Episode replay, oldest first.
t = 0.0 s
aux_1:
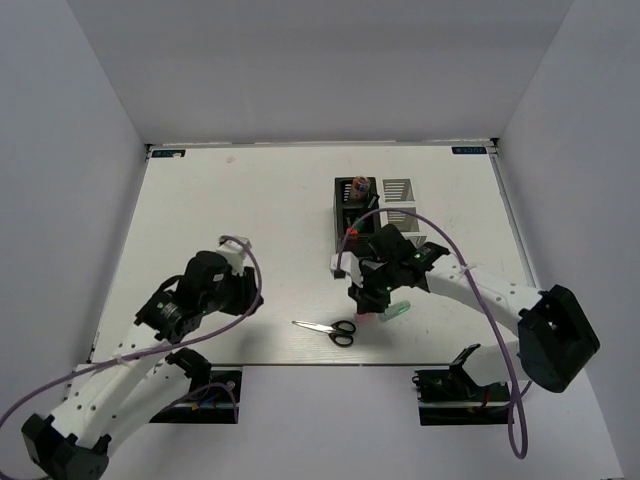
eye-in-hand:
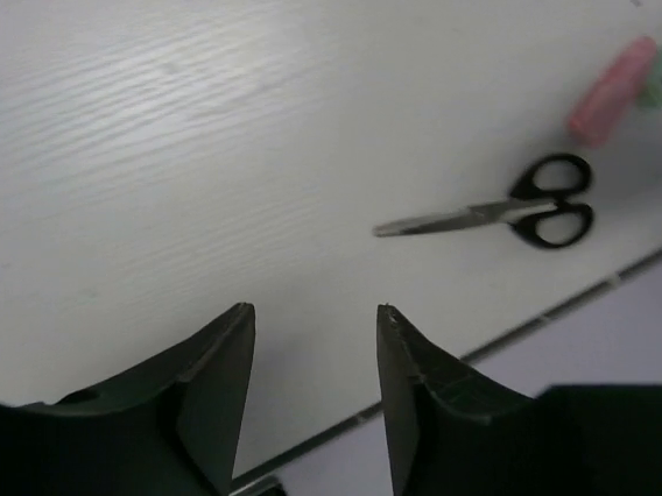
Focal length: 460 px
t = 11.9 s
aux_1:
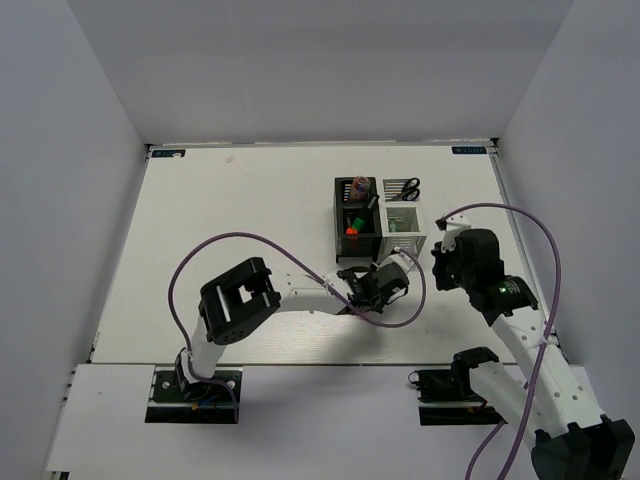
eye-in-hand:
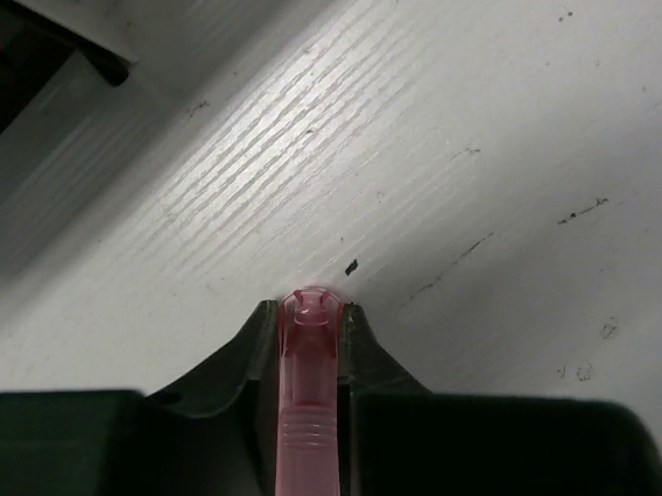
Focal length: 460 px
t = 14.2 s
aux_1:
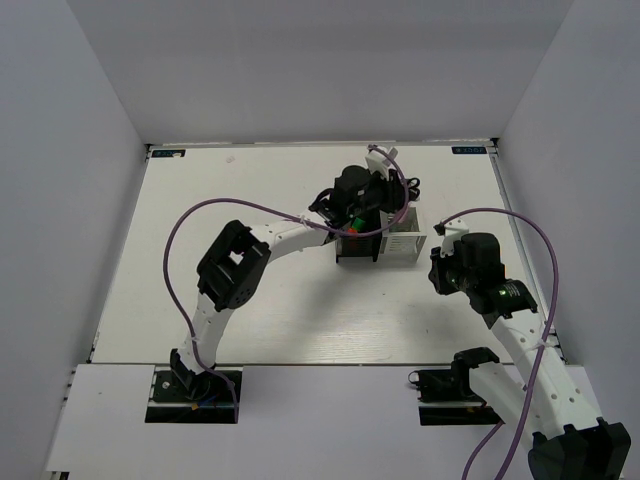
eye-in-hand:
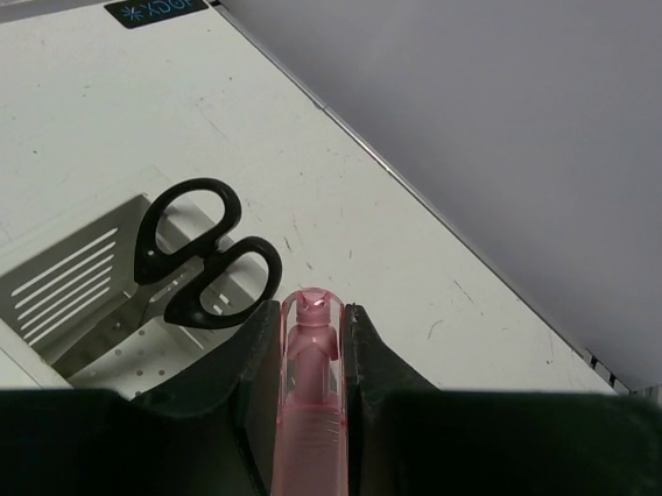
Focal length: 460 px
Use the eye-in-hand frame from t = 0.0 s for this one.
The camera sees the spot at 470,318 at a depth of 30.2 cm.
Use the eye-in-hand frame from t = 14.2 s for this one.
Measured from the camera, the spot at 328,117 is 50.6 cm away.
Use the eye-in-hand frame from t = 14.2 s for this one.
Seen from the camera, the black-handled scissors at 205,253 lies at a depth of 19.2 cm.
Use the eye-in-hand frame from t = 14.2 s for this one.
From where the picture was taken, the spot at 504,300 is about 47.4 cm away.
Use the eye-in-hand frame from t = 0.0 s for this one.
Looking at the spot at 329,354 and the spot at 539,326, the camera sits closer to the spot at 329,354.
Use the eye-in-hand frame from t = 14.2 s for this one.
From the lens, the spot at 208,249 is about 19.2 cm away.
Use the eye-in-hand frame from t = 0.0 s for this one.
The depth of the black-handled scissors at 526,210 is 30.1 cm.
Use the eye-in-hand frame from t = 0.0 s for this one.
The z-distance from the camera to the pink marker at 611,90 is 30.4 cm.
